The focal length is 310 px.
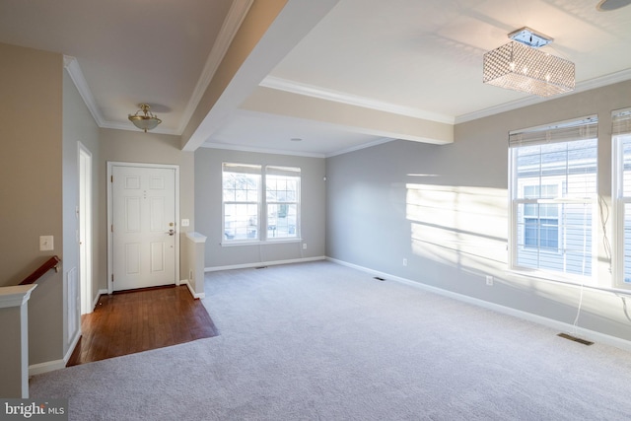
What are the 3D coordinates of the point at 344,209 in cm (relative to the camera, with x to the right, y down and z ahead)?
(64, -2, 679)

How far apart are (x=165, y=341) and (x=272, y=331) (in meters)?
1.07

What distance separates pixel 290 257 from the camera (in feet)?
23.1

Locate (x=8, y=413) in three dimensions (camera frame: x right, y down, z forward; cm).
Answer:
(-175, 116, 174)

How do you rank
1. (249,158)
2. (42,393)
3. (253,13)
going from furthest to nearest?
(249,158) > (42,393) > (253,13)

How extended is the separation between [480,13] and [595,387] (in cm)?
285

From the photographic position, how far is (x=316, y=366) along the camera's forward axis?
102 inches

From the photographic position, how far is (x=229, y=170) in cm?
627

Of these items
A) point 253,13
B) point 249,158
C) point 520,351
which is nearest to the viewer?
point 253,13

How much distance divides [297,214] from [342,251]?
136 cm

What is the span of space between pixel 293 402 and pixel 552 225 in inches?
134

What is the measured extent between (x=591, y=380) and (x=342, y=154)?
211 inches

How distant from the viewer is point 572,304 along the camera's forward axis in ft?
10.8

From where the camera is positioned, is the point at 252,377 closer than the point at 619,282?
Yes

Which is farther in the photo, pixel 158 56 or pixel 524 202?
pixel 524 202

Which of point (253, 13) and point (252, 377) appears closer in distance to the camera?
point (253, 13)

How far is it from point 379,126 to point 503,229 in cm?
203

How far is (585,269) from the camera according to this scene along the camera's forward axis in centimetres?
326

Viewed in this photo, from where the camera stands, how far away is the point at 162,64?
2.72 m

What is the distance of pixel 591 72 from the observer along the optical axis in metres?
2.92

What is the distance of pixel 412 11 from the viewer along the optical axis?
2.00 metres

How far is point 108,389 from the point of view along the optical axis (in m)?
2.26

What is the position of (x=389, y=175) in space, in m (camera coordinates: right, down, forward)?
(1.35, -0.63, 5.55)
